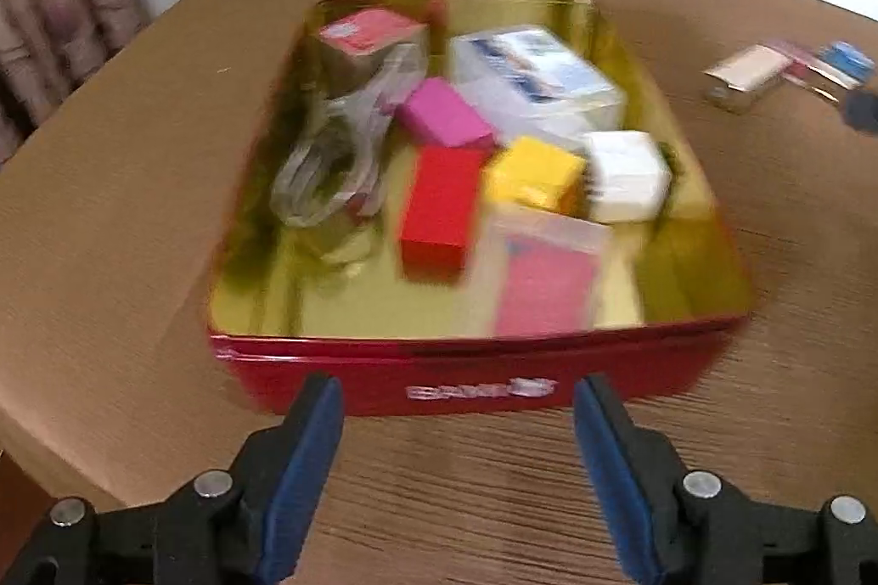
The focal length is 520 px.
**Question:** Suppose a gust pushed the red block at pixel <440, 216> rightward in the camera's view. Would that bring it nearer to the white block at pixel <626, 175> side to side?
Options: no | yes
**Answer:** yes

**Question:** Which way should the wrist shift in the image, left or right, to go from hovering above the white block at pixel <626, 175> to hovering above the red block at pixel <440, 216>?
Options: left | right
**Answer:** left

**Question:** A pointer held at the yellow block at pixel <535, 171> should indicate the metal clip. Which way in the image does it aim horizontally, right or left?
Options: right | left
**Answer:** left

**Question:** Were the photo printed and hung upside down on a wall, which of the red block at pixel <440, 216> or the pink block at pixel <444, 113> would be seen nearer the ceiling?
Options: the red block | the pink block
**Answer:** the red block

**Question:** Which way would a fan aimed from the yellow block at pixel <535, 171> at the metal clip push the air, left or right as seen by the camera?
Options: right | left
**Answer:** left

